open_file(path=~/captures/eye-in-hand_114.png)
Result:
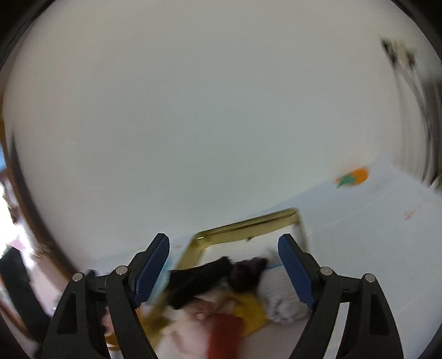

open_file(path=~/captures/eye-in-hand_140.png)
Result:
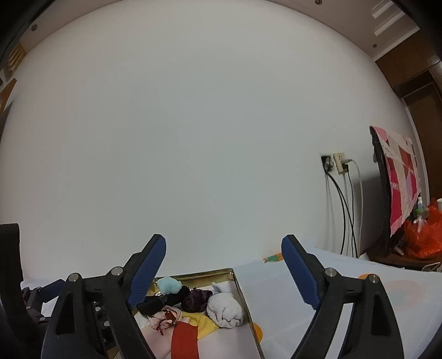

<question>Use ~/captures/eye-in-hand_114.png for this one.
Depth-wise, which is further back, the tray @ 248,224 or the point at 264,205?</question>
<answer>The point at 264,205.</answer>
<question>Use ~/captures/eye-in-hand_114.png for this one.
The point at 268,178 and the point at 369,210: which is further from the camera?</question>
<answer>The point at 268,178.</answer>
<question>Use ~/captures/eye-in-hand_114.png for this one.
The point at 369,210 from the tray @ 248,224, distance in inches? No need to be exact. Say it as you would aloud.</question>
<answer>Ten inches.</answer>
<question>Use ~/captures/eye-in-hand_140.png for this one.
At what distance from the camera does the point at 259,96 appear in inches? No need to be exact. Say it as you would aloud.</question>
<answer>Twenty-five inches.</answer>
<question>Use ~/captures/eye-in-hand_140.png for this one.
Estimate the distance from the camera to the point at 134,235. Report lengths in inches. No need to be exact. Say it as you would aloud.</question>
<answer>Nineteen inches.</answer>
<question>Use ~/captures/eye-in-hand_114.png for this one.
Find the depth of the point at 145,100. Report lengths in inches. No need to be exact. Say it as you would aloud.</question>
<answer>Fifteen inches.</answer>
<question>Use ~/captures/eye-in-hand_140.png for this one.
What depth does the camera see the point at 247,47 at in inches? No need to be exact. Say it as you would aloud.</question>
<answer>Twenty-three inches.</answer>
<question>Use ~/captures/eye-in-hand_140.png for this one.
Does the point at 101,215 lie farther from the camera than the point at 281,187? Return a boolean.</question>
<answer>False</answer>
